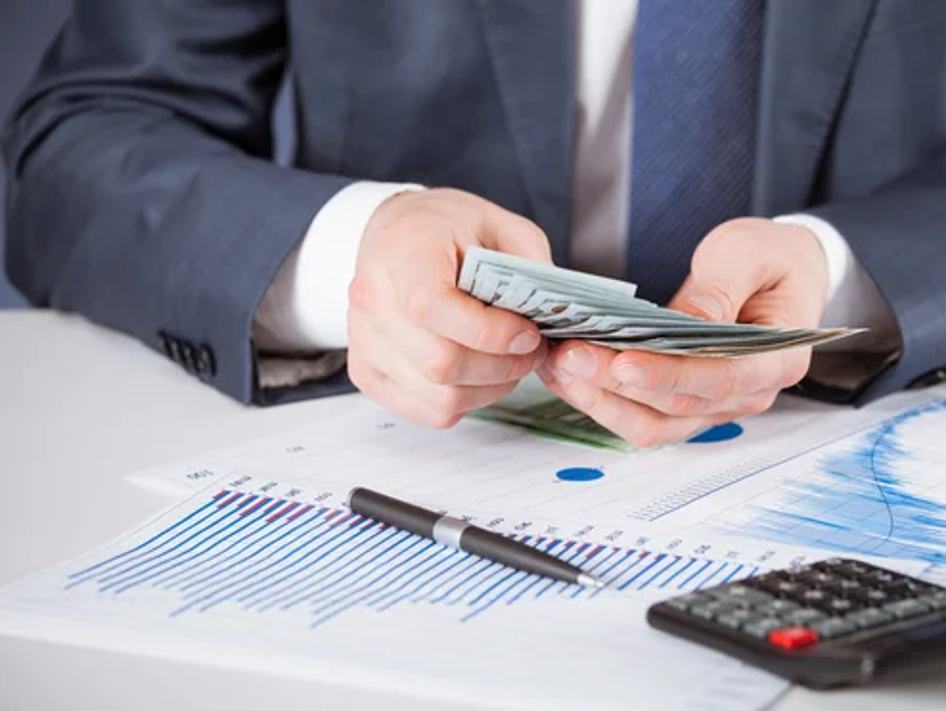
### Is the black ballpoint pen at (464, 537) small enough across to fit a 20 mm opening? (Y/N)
Y.

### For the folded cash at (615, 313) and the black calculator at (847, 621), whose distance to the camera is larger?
The folded cash.

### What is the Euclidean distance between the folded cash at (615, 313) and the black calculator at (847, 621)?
Approximately 165 mm.

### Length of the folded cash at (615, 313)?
Approximately 151 mm.

